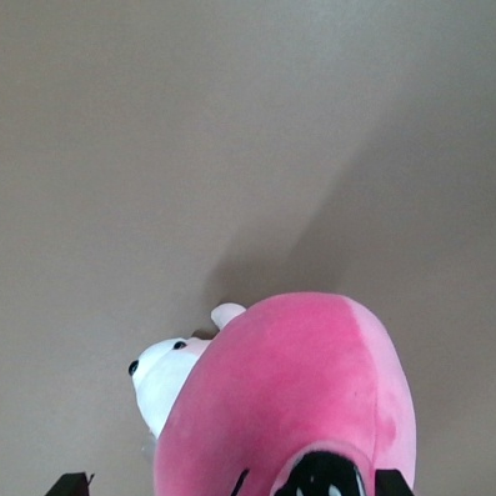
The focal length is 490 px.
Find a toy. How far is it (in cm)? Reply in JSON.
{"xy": [290, 409], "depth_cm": 21.7}
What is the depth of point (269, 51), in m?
0.45
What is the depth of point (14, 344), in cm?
56.1
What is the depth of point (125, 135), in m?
0.48
